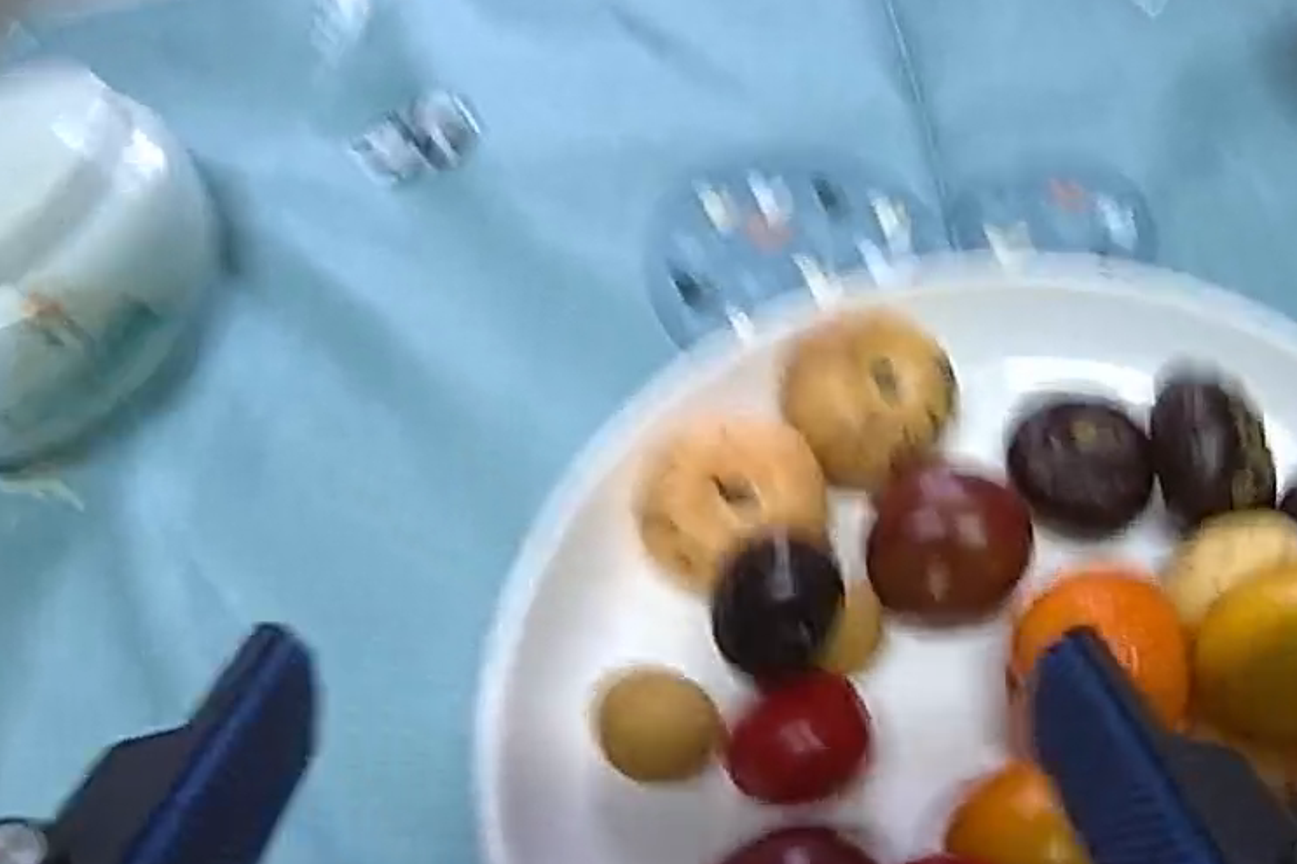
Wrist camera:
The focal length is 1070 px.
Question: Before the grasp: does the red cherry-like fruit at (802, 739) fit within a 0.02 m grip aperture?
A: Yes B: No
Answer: B

